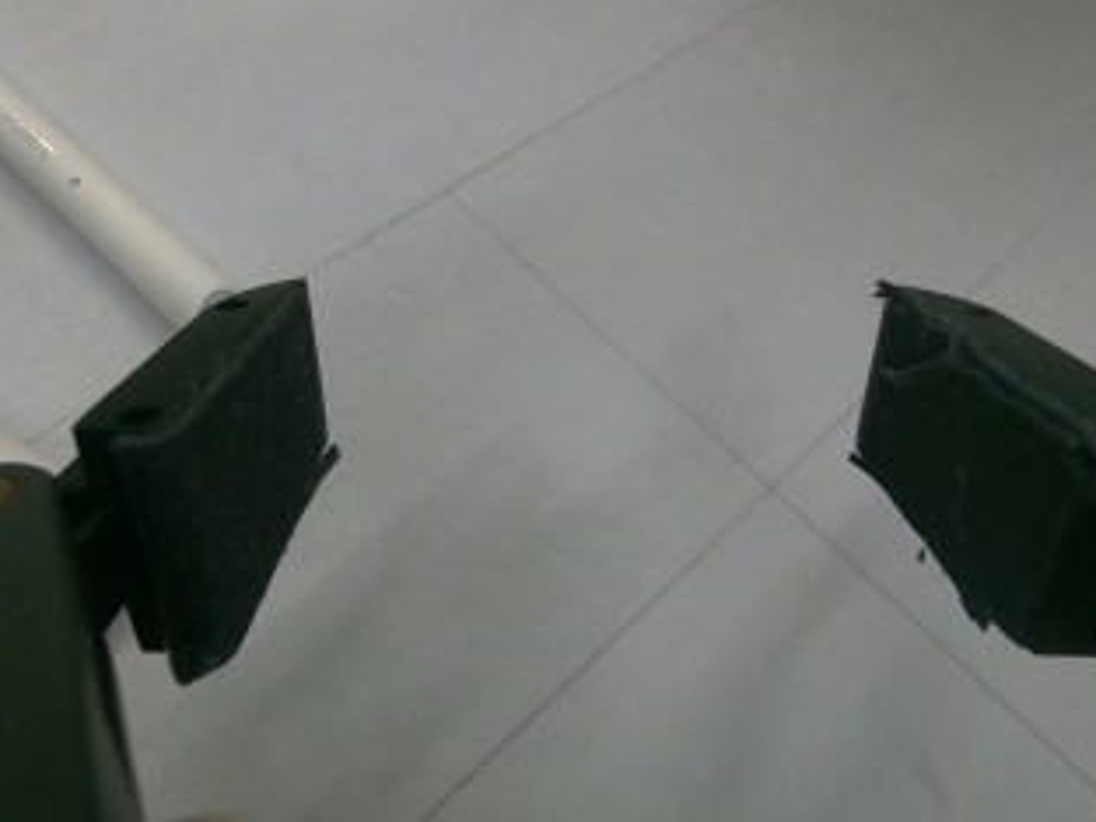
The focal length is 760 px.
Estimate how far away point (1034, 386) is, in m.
0.075
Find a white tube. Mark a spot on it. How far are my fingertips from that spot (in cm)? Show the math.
Where the fingertips would meet: at (576, 369), depth ~ 10.8 cm
White tube: at (131, 236), depth ~ 14.3 cm
Forward = object depth - fingertip depth = 14.3 - 10.8 = 3.5 cm
Right of the fingertips ~ -8.3 cm
Down from the fingertips ~ -2.7 cm
Total distance = sqrt(forward**2 + right**2 + down**2) = sqrt(3.5**2 + (-8.3)**2 + (-2.7)**2) = 9.4 cm
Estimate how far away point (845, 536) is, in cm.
13.2
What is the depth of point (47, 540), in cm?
6.4
